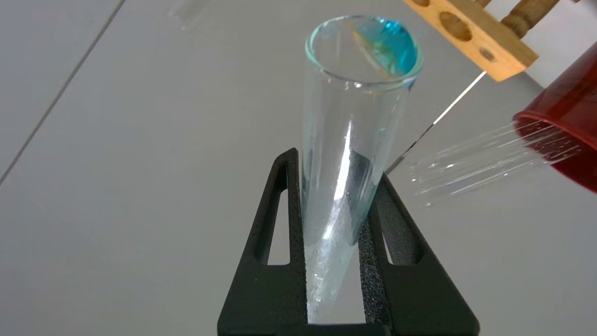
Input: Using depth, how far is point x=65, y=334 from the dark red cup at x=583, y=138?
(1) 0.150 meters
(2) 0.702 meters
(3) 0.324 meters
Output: (2)
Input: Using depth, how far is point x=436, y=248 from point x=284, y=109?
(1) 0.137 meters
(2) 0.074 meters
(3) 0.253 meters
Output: (3)
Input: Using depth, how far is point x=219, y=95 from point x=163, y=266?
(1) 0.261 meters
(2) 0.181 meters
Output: (1)
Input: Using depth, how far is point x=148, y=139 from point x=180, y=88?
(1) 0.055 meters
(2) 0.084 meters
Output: (2)
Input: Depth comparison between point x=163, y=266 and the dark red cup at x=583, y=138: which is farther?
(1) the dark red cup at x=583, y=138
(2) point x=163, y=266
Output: (2)
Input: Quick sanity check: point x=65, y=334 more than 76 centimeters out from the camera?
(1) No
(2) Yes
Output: (1)
